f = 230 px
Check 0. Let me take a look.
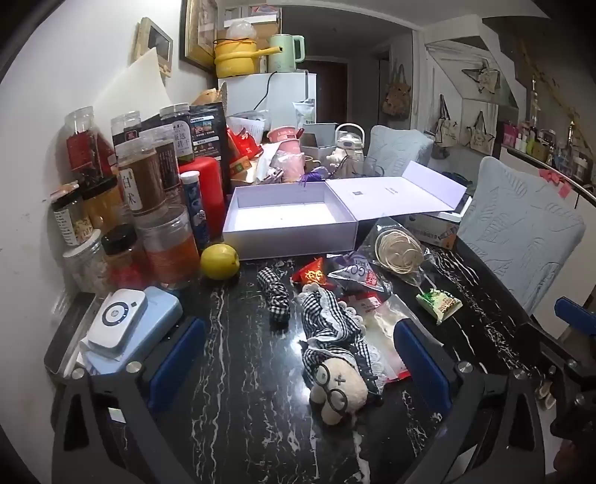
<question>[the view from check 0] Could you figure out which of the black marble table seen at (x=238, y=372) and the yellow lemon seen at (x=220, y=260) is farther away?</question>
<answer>the yellow lemon</answer>
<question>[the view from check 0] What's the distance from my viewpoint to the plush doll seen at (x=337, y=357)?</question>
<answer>about 17.8 centimetres</answer>
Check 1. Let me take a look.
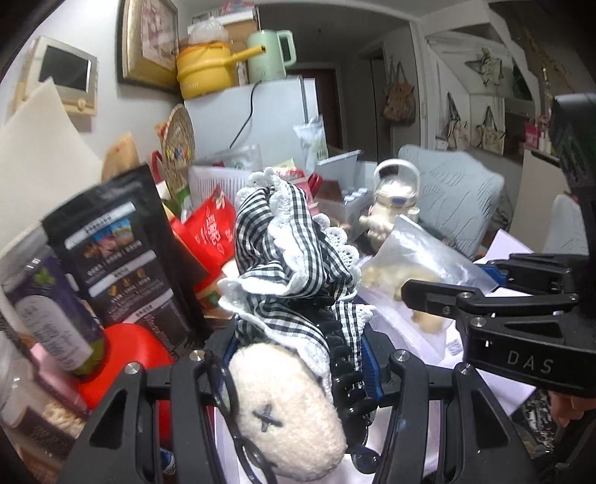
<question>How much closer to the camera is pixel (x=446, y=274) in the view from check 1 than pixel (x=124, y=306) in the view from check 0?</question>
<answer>9.3 centimetres</answer>
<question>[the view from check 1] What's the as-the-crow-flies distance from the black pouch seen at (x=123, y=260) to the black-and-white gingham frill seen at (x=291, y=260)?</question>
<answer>about 19.4 centimetres</answer>
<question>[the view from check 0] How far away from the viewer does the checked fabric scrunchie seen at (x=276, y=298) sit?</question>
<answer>about 26.9 centimetres</answer>
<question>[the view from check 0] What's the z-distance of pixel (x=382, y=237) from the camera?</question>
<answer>about 35.5 centimetres</answer>
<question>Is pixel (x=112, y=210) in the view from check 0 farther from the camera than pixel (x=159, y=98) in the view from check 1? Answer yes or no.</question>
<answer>no</answer>
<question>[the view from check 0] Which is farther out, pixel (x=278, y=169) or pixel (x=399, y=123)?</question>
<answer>pixel (x=399, y=123)</answer>
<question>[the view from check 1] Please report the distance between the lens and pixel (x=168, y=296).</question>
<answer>about 22.0 centimetres</answer>
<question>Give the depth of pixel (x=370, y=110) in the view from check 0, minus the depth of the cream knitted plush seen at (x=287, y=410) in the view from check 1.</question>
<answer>280.1 centimetres</answer>
